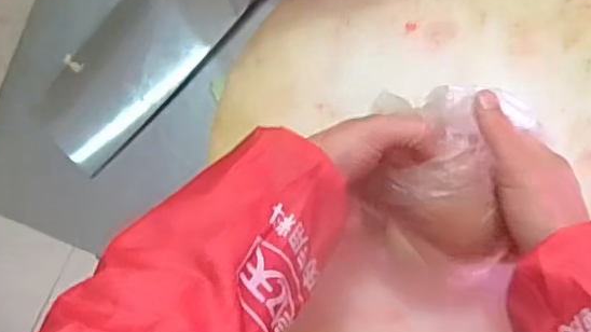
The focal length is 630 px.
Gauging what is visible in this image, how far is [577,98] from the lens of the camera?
0.527 metres

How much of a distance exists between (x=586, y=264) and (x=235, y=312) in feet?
0.670

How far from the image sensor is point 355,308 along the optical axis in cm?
53.9

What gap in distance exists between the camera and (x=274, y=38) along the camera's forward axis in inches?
22.50

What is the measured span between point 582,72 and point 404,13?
0.162 meters

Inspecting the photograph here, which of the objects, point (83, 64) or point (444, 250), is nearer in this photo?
point (444, 250)

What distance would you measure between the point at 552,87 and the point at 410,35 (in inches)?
5.17

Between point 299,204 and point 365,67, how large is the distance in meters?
0.208

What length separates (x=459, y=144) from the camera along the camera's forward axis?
0.439 meters

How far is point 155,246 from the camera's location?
0.357 metres

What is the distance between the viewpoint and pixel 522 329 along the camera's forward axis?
390 mm

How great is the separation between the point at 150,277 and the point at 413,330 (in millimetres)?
270

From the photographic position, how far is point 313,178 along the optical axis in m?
0.405

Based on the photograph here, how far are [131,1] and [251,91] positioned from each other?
0.154 meters

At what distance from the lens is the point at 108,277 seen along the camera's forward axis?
33.8cm

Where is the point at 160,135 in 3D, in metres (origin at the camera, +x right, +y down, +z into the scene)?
(-0.130, -0.030, 0.632)

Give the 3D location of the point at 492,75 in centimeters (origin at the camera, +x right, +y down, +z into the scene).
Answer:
(17.0, -7.8, 53.8)

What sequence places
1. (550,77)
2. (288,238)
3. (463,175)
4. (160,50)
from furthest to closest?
(160,50) → (550,77) → (463,175) → (288,238)

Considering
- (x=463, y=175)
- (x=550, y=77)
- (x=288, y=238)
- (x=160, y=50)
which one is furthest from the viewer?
(x=160, y=50)

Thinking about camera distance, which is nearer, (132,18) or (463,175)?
(463,175)

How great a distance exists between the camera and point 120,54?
0.633 meters

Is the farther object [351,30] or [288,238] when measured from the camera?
[351,30]

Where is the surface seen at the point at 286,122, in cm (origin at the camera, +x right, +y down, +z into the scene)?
(-0.8, -3.9, 57.1)
